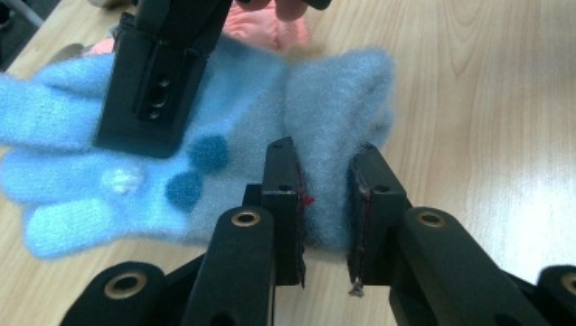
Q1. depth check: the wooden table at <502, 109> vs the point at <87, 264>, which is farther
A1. The point at <87, 264>

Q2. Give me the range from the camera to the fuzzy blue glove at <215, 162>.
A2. Approximately 10.9 centimetres

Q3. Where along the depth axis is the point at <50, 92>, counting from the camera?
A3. Approximately 9.8 centimetres

